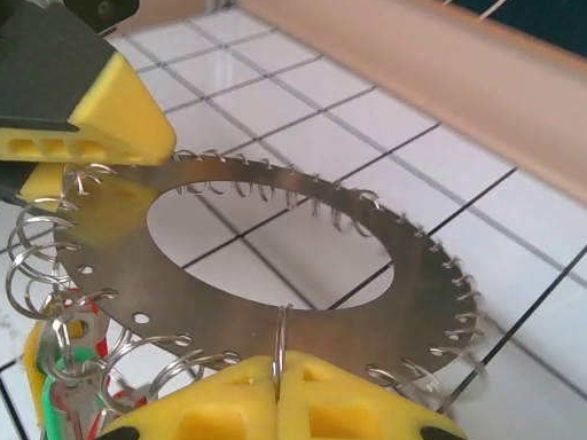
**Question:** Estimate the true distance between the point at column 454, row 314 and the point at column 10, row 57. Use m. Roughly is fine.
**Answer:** 0.17 m

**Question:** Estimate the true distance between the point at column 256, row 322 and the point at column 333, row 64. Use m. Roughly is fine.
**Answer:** 0.57 m

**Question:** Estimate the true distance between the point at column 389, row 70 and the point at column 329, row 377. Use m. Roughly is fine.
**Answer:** 0.59 m

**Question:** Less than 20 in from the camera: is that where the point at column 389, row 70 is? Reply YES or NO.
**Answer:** NO

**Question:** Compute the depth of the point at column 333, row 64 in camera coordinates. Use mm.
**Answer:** About 627 mm from the camera.

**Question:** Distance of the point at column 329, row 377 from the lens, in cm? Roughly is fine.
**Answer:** Its depth is about 8 cm.

